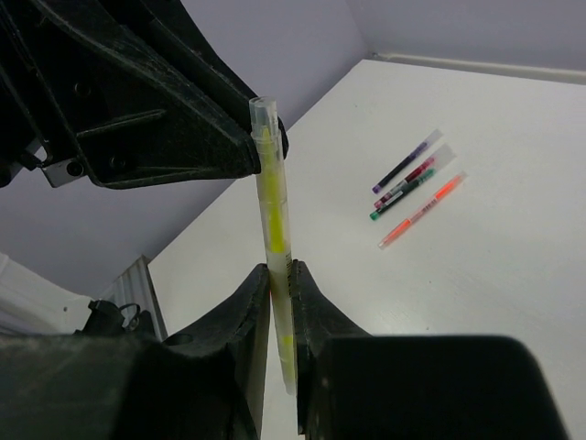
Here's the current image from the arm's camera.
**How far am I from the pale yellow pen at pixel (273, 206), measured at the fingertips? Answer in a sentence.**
I estimate 36 mm.

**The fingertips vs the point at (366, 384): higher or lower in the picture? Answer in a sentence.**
The fingertips are higher in the picture.

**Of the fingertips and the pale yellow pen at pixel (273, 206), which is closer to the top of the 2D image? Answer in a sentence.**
The pale yellow pen at pixel (273, 206) is closer to the top edge than the fingertips.

